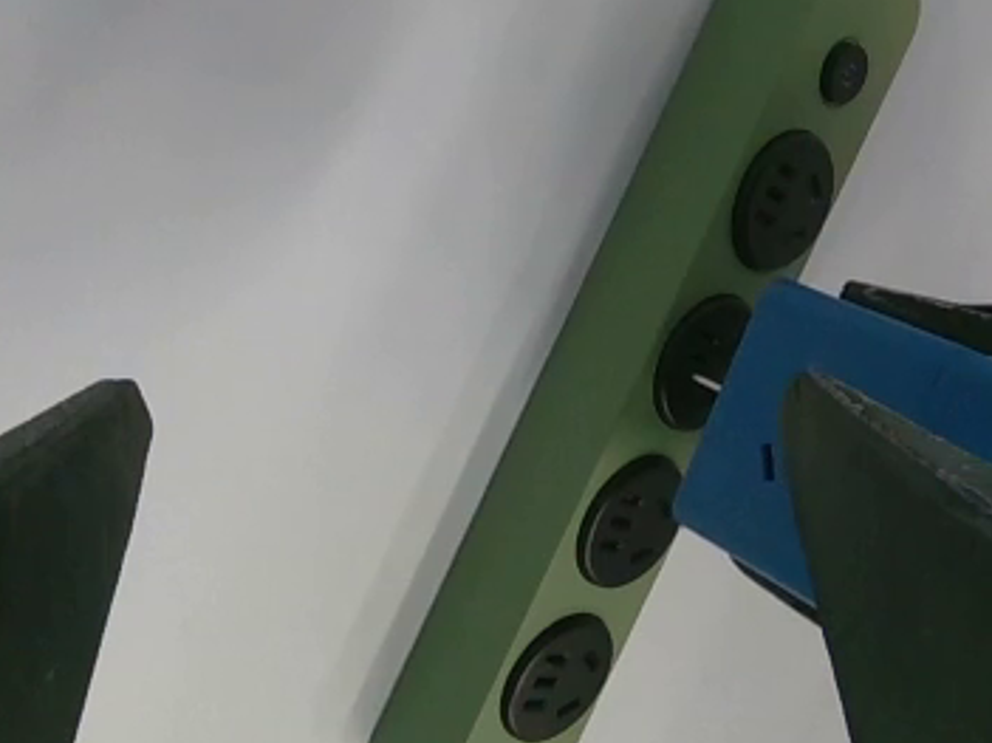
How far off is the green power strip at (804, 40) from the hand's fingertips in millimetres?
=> 149
